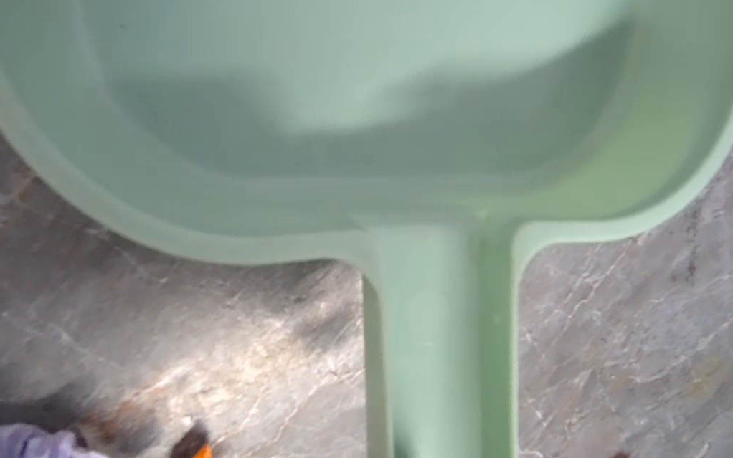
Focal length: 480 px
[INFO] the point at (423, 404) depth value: 9.2 centimetres.
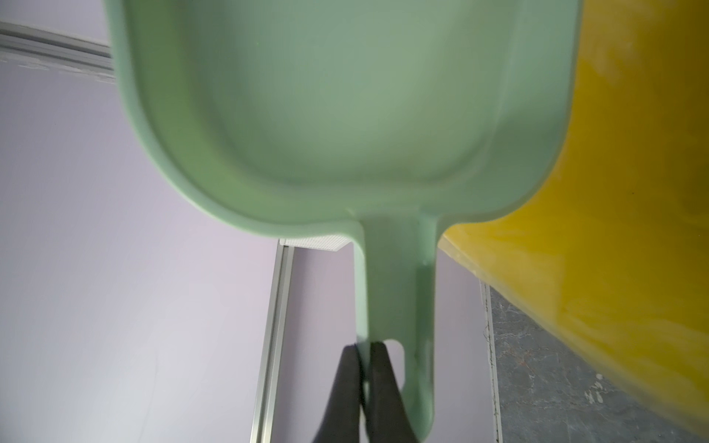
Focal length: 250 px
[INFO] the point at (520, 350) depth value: 39.6 centimetres.
